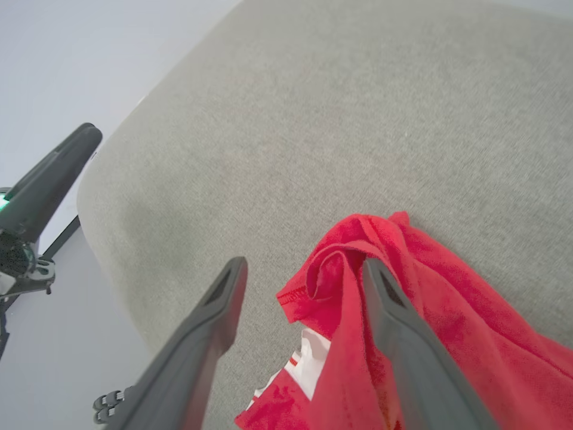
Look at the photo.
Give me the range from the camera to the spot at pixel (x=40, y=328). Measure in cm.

95.3 cm

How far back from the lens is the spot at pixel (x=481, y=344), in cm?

13.1 cm

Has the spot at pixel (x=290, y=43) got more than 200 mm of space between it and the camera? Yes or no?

yes

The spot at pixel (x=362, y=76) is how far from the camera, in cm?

28.8 cm

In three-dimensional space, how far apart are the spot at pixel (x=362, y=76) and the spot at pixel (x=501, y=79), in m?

0.119 m

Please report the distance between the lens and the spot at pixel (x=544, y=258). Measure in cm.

16.5 cm

